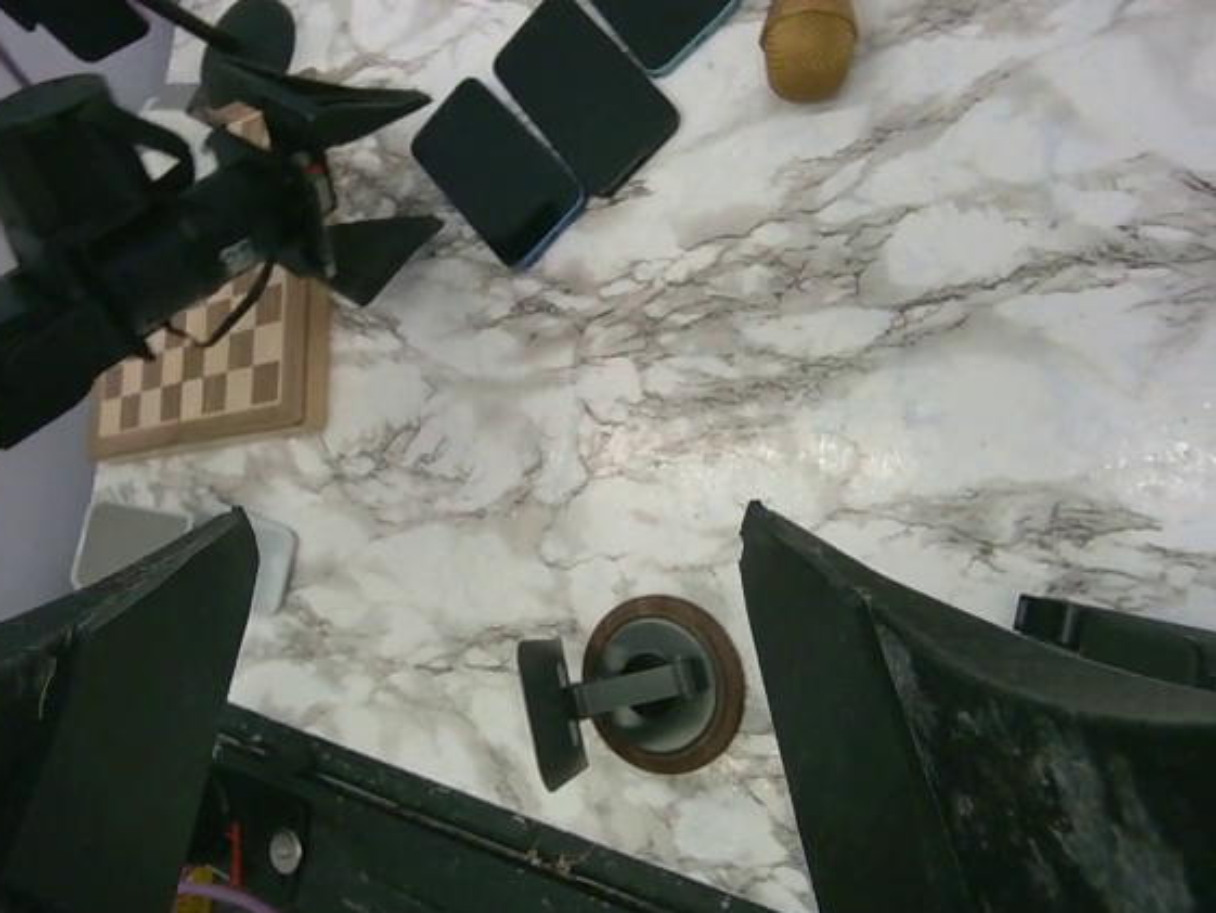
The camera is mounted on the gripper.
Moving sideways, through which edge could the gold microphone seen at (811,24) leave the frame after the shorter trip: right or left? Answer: right
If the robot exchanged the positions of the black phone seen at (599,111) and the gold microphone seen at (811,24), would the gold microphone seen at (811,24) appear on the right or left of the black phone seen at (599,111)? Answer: left
